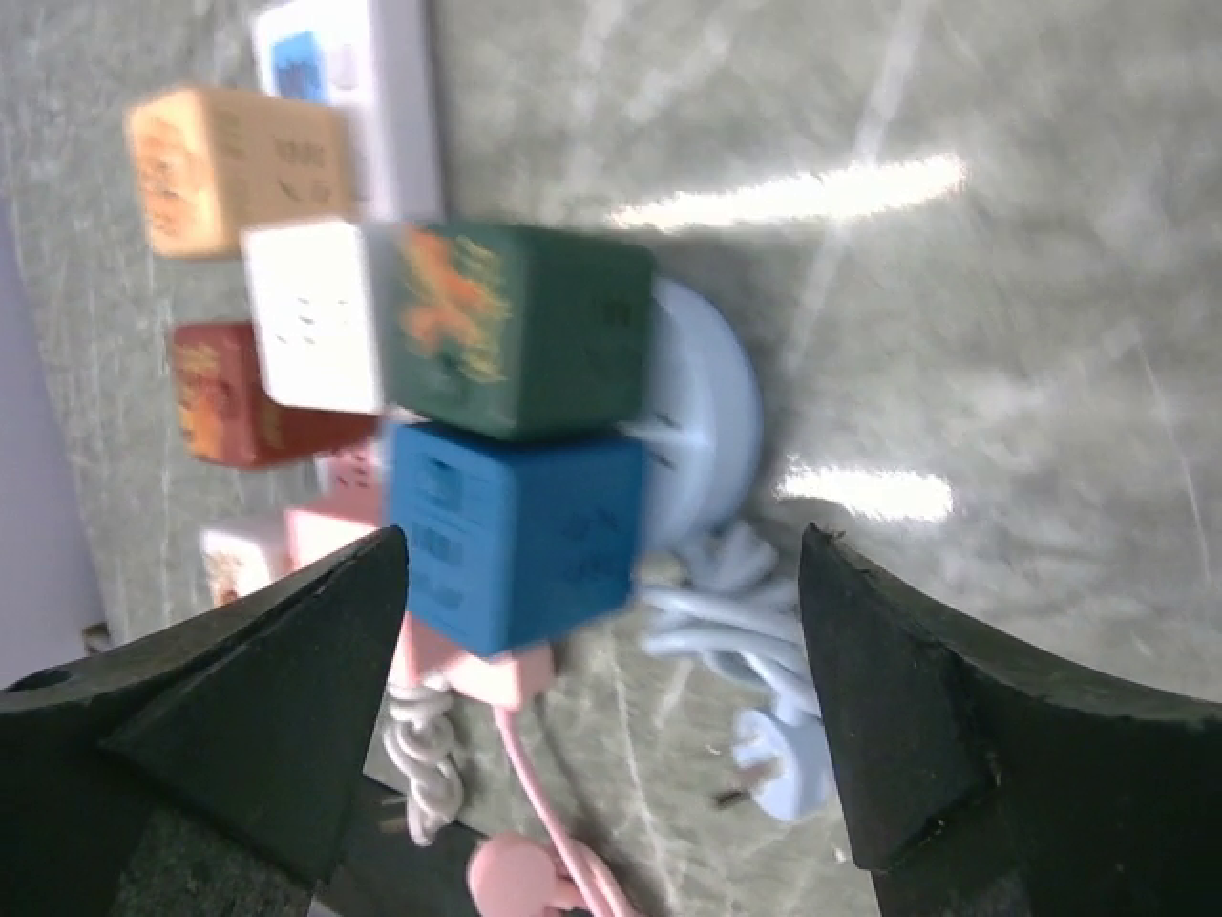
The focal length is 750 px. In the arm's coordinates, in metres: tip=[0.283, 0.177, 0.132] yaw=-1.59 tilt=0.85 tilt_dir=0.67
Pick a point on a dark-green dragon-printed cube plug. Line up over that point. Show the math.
Dark-green dragon-printed cube plug: at (520, 329)
Spot straight below the gripper: (833, 433)
Offset right in the picture ≈ -0.049 m
Offset up in the picture ≈ 0.038 m
Picture right, in the arm's axes = (cos(yaw), sin(yaw)) = (cos(-1.59), sin(-1.59)) = (-0.019, -1.000)
Picture up, in the arm's axes = (-sin(yaw), cos(yaw)) = (1.000, -0.019)
Move = offset right * picture right + offset up * picture up = -0.049 * (-0.019, -1.000) + 0.038 * (1.000, -0.019) = (0.039, 0.048) m
Goal = tip + move = (0.283, 0.177) + (0.039, 0.048) = (0.322, 0.225) m
Distance to move = sqrt(0.039^2 + 0.048^2) = 0.062 m
Already lined up (within 0.02 m)? 0.062 >= 0.02, so no
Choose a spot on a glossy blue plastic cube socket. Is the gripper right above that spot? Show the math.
Glossy blue plastic cube socket: at (524, 533)
Spot straight below the gripper: (833, 433)
Offset right in the picture ≈ -0.049 m
Offset up in the picture ≈ -0.016 m
Picture right, in the arm's axes = (cos(yaw), sin(yaw)) = (cos(-1.59), sin(-1.59)) = (-0.019, -1.000)
Picture up, in the arm's axes = (-sin(yaw), cos(yaw)) = (1.000, -0.019)
Move = offset right * picture right + offset up * picture up = -0.049 * (-0.019, -1.000) + (-0.016) * (1.000, -0.019) = (-0.015, 0.049) m
Goal = tip + move = (0.283, 0.177) + (-0.015, 0.049) = (0.268, 0.226) m
Distance to move = sqrt((-0.015)^2 + 0.049^2) = 0.051 m
Lined up (within 0.02 m)? 0.051 >= 0.02, so no
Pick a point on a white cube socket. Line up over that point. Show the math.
White cube socket: at (325, 277)
Spot straight below the gripper: (833, 433)
Offset right in the picture ≈ -0.132 m
Offset up in the picture ≈ 0.050 m
Picture right, in the arm's axes = (cos(yaw), sin(yaw)) = (cos(-1.59), sin(-1.59)) = (-0.019, -1.000)
Picture up, in the arm's axes = (-sin(yaw), cos(yaw)) = (1.000, -0.019)
Move = offset right * picture right + offset up * picture up = -0.132 * (-0.019, -1.000) + 0.050 * (1.000, -0.019) = (0.053, 0.131) m
Goal = tip + move = (0.283, 0.177) + (0.053, 0.131) = (0.336, 0.308) m
Distance to move = sqrt(0.053^2 + 0.131^2) = 0.141 m
Already lined up (within 0.02 m)? 0.141 >= 0.02, so no
